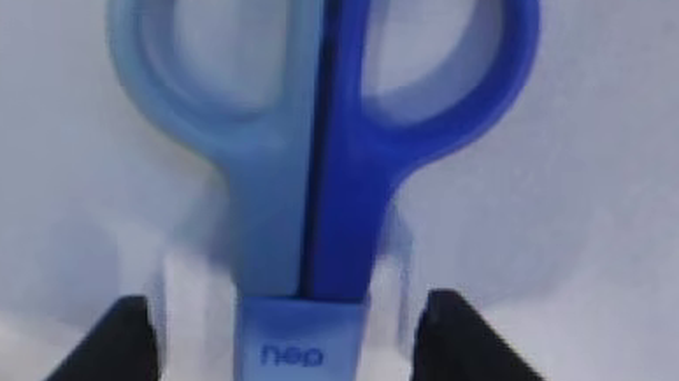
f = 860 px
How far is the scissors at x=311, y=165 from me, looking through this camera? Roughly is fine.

11 cm

